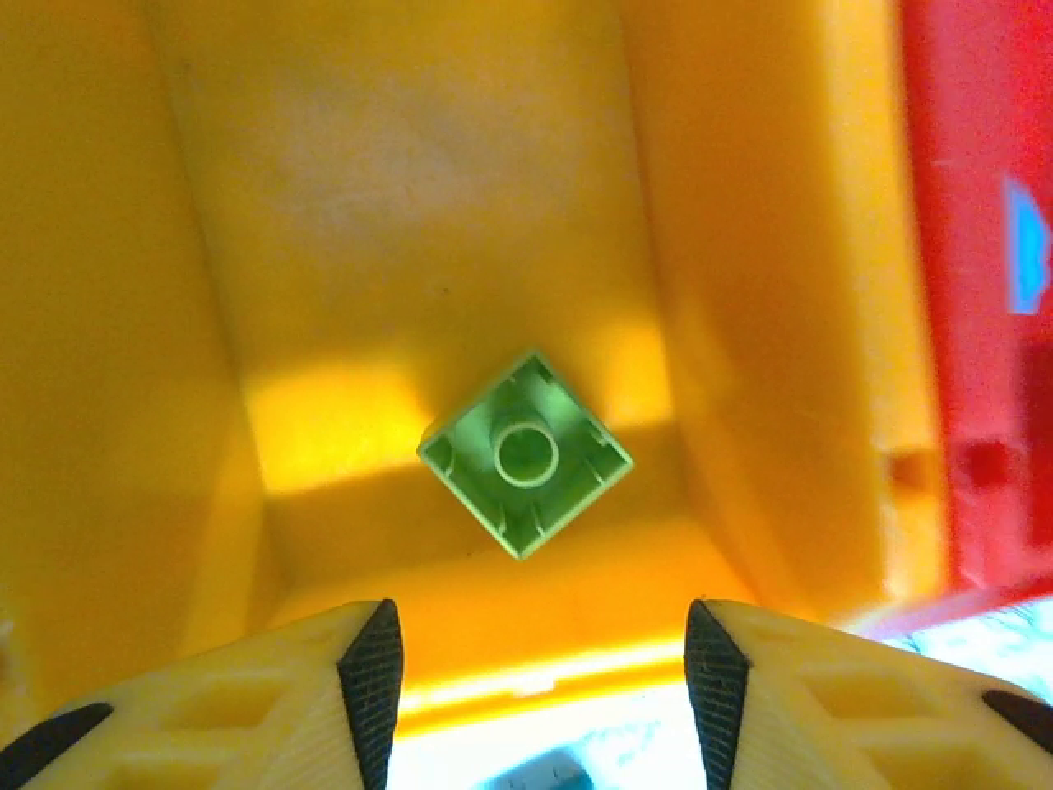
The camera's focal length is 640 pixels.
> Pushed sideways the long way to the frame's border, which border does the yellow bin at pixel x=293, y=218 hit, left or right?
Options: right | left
right
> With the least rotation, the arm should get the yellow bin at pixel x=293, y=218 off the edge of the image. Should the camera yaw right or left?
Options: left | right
right
